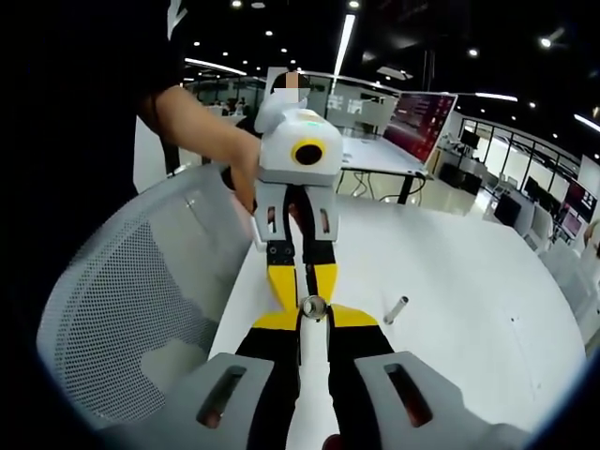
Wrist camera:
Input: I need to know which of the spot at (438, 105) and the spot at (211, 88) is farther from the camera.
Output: The spot at (211, 88) is deeper.
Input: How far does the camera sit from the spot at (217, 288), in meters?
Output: About 0.279 m.
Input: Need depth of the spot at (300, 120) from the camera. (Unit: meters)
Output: I'd say 0.146 m.
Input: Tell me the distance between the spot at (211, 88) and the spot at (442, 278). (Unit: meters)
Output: It comes to 6.550 m.
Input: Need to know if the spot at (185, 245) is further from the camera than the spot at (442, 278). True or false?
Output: False.
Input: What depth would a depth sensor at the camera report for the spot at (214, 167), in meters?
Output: I'd estimate 0.306 m.
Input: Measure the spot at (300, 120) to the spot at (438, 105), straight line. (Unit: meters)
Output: I get 0.512 m.
